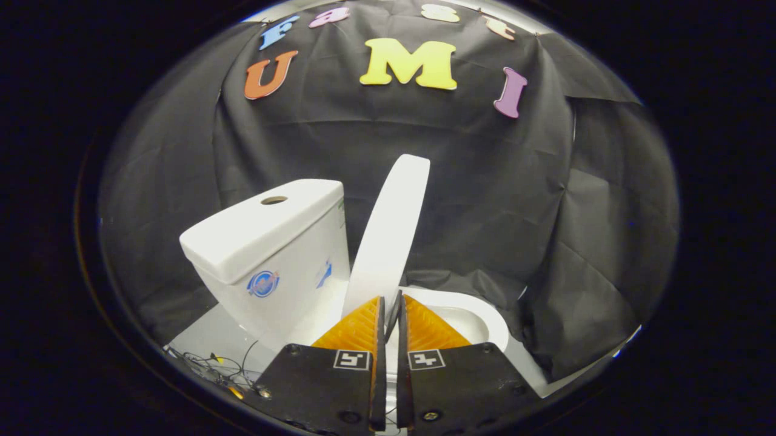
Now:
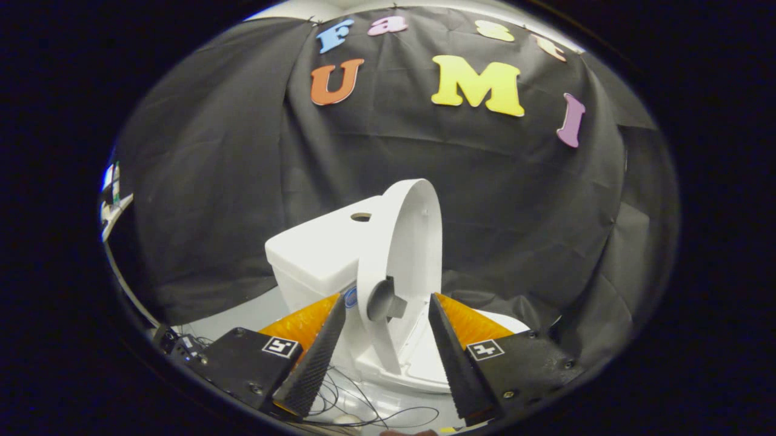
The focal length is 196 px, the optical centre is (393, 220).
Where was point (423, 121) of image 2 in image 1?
[352, 103]
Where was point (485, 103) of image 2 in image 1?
[415, 79]
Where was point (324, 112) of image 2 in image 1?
[255, 105]
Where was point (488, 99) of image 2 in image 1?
[418, 75]
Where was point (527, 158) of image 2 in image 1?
[462, 130]
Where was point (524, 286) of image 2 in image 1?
[479, 260]
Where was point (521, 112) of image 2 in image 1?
[453, 86]
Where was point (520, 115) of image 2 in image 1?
[452, 88]
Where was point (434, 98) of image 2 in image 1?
[362, 79]
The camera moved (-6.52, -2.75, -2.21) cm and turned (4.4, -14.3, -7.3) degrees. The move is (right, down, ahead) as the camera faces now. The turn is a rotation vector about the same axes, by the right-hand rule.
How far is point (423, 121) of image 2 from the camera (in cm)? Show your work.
In image 1: (352, 103)
Lens distortion: too large to triangulate
Depth by eye: about 74.3 cm
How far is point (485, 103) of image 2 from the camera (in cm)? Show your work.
In image 1: (415, 79)
Lens distortion: too large to triangulate
Depth by eye: about 58.9 cm
